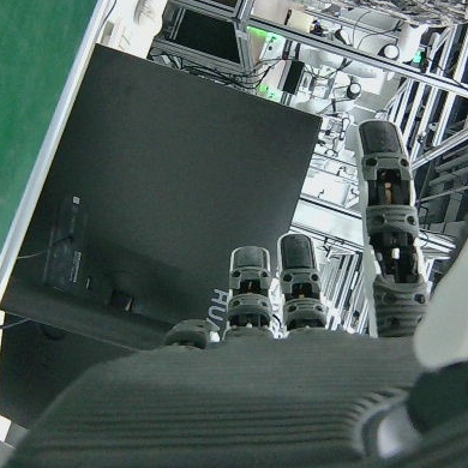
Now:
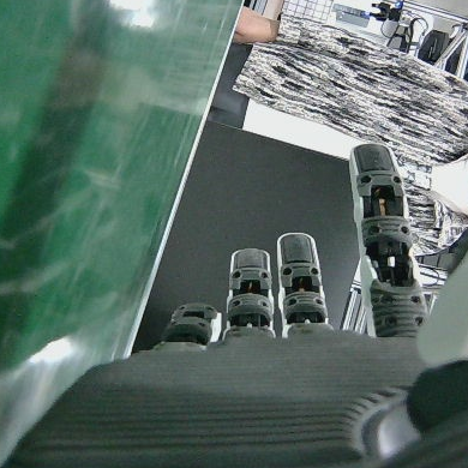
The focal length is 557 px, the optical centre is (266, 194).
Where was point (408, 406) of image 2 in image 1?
on the gripper
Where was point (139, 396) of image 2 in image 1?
on the gripper
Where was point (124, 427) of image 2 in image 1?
on the gripper
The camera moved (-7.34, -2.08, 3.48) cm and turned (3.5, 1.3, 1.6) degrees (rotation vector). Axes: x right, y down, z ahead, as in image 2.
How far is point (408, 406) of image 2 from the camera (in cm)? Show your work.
Same point in image 1: it moves with the camera, so can't triangulate
Depth ≈ 7.5 cm
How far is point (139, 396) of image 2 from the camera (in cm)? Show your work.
Same point in image 1: it moves with the camera, so can't triangulate
Depth ≈ 7.9 cm
